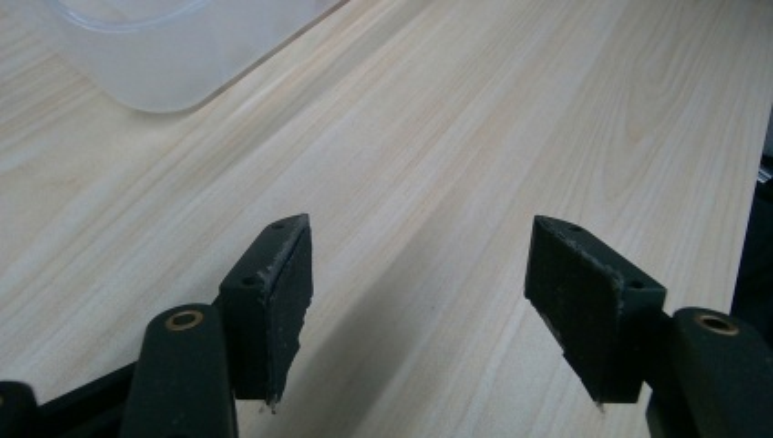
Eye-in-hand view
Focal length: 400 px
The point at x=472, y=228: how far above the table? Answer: ~0.000m.
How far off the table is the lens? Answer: ~0.142m.
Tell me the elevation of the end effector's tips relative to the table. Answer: ~0.039m.
